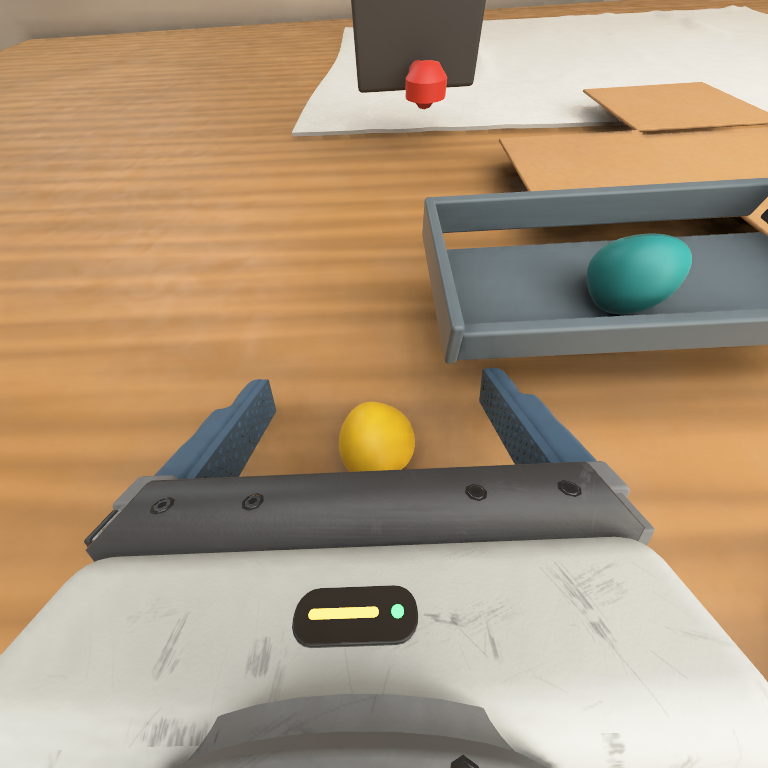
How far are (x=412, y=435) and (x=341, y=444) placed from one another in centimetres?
3.6

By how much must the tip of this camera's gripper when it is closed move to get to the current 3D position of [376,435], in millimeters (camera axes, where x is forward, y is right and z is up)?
(-24, 1, -20)

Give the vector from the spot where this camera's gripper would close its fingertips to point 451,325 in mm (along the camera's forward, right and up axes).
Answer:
(-34, 33, 28)

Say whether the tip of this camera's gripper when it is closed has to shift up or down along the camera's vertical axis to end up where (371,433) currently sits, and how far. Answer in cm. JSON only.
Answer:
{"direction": "down", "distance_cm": 1.9}

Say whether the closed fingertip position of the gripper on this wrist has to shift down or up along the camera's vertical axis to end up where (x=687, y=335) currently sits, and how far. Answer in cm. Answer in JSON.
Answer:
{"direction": "up", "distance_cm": 2.6}

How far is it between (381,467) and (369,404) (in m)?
0.031

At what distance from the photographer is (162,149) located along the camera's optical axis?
0.425m

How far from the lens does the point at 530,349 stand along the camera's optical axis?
148 millimetres

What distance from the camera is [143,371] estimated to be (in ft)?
0.700

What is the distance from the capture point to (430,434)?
18.0 cm

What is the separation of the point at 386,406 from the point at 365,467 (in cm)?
3.2

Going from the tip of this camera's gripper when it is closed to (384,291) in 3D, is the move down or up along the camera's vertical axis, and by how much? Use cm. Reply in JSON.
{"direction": "up", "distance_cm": 7.8}

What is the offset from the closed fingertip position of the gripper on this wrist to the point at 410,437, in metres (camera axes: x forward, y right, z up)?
(-0.011, 0.017, -0.023)

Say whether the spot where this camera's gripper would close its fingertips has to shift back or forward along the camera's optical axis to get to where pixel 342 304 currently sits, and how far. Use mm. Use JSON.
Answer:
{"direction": "forward", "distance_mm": 79}

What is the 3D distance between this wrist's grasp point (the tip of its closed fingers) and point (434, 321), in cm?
9.2

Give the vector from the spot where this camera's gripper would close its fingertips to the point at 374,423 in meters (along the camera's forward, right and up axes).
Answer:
(-0.021, 0.000, -0.015)

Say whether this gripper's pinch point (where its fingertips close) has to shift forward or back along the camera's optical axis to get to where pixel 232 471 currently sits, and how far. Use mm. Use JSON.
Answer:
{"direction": "back", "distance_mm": 45}

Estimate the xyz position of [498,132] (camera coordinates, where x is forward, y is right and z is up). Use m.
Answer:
(0.412, 0.154, 0.338)

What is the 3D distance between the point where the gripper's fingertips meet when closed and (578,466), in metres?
0.105

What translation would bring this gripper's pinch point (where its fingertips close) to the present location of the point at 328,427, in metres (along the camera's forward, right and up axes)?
(0.021, -0.029, -0.023)
